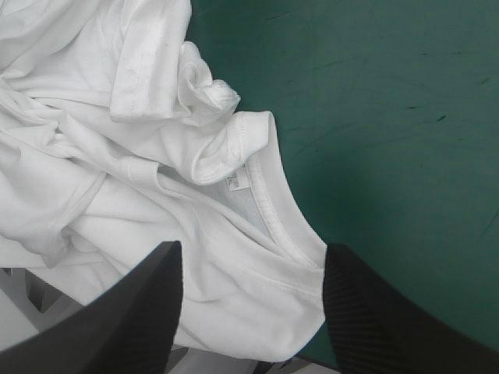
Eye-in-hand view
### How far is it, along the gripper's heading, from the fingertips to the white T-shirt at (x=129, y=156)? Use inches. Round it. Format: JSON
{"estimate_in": 6}

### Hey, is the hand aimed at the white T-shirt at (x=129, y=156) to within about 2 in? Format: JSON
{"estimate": false}

